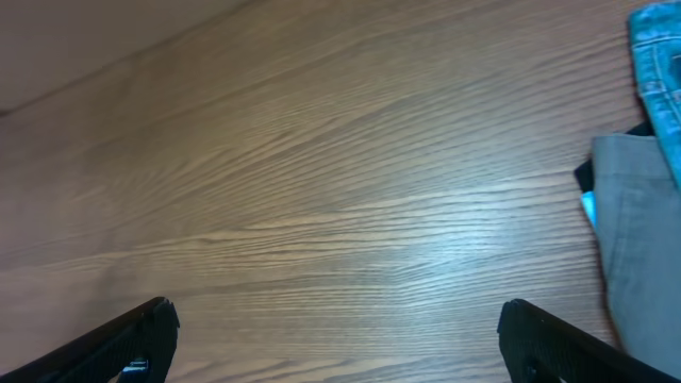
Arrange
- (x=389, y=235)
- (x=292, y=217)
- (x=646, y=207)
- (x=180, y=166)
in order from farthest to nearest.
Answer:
1. (x=180, y=166)
2. (x=292, y=217)
3. (x=389, y=235)
4. (x=646, y=207)

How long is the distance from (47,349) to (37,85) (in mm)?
525

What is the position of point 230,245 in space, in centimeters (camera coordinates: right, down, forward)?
(-14.3, 7.3, 46.0)

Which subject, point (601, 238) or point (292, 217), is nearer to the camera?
point (601, 238)

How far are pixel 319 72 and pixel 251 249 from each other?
252 mm

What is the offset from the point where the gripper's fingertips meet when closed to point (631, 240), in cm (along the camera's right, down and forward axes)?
(22.6, 0.4, 16.8)

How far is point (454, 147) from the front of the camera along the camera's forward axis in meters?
0.371

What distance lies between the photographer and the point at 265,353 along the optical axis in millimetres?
403

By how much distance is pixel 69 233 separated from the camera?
607mm

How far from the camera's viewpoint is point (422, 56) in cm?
41.1

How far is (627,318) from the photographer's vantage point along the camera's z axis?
0.254m

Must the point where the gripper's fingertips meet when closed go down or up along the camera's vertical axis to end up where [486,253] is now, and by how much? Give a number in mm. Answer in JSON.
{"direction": "down", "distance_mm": 27}

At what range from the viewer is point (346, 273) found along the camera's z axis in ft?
1.269

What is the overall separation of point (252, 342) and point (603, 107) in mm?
448

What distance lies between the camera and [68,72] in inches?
27.02

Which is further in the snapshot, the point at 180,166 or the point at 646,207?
the point at 180,166

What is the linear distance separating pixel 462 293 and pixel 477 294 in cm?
1.4

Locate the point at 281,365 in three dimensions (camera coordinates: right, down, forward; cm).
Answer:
(-6.4, 20.0, 39.2)

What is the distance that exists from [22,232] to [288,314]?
0.622 metres

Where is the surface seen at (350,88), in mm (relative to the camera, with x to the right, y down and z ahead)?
(17, -129, 442)

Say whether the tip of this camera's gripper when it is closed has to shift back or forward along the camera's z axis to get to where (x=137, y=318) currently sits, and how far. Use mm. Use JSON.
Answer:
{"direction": "back", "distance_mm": 17}

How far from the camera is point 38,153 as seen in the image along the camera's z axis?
714 mm

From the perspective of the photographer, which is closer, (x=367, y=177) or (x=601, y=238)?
(x=601, y=238)

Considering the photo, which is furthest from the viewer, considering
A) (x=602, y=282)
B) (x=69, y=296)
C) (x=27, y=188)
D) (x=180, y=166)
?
(x=27, y=188)

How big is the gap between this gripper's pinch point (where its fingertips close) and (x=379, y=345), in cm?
29.2

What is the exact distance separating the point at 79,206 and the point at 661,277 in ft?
2.590

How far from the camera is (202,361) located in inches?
17.15
